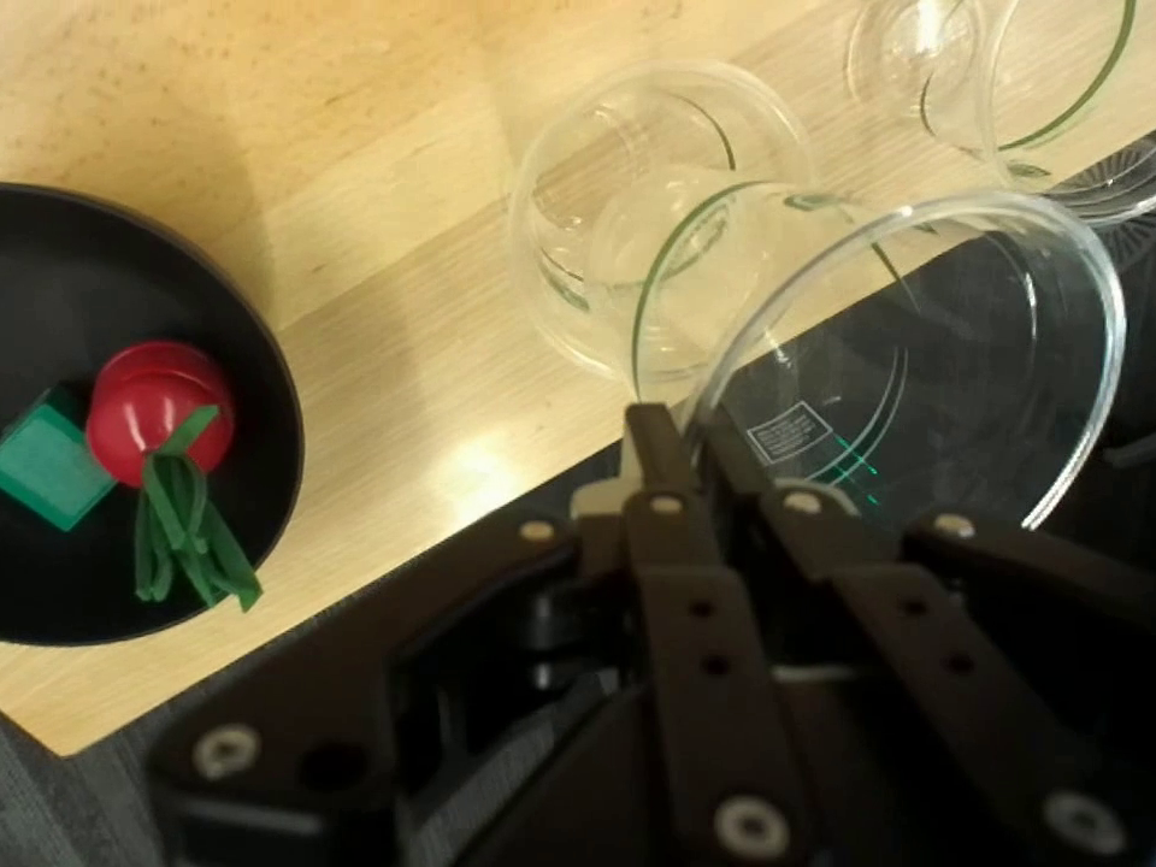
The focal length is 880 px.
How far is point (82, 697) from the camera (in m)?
0.429
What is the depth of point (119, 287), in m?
0.350
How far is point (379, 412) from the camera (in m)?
0.391
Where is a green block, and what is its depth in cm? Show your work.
Location: (39, 465)
Edge pixels: (13, 423), (94, 504)
Size in the image = √((94 − 13)² + (504 − 423)²) = 115 px
Actual size ≈ 4.3 cm
Depth = focal length × actual size ÷ size in the image = 880 × 4.3 ÷ 115 = 32.9 cm
